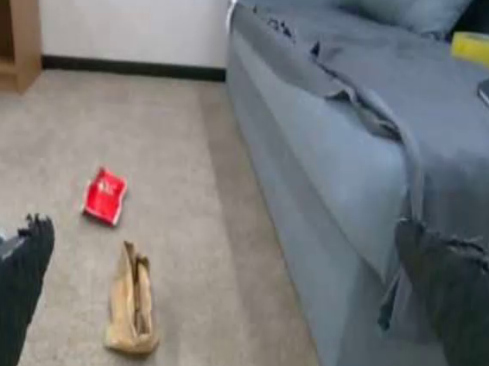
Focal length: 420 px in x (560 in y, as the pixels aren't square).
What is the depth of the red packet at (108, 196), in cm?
95.1
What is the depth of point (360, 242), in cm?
52.6
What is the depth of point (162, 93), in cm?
171.7
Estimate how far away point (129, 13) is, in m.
1.806
